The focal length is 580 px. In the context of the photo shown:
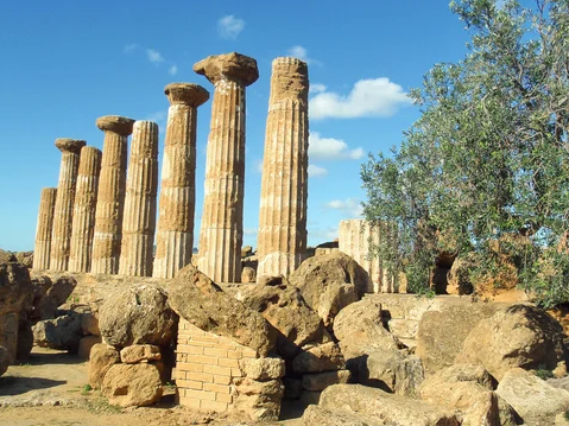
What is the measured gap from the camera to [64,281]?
1867cm

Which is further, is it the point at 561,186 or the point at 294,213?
the point at 294,213

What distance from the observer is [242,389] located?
7851 mm

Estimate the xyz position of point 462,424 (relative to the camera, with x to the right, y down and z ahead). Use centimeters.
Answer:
(197, 234, 635)

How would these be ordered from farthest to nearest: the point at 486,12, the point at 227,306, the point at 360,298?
the point at 360,298, the point at 486,12, the point at 227,306

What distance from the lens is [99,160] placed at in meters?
23.5

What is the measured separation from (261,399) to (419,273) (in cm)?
480

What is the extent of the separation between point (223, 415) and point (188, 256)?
9663mm

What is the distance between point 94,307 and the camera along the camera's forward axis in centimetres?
1612

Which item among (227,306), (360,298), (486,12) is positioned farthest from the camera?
(360,298)

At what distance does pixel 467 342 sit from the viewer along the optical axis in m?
9.52

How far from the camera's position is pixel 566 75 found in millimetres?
8982

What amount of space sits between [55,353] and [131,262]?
543 centimetres

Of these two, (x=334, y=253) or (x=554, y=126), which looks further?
(x=334, y=253)

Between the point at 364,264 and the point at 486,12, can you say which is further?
the point at 364,264

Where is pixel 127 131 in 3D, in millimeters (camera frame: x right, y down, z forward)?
(-5674, -2967, 21232)

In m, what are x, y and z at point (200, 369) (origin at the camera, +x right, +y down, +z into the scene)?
(-1.18, 2.20, 8.17)

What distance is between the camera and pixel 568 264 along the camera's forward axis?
310 inches

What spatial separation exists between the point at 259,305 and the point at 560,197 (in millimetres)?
4728

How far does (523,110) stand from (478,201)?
1829mm

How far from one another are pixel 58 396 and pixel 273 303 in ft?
11.5

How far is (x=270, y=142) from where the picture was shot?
47.5 feet

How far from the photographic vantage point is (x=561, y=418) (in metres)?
7.56
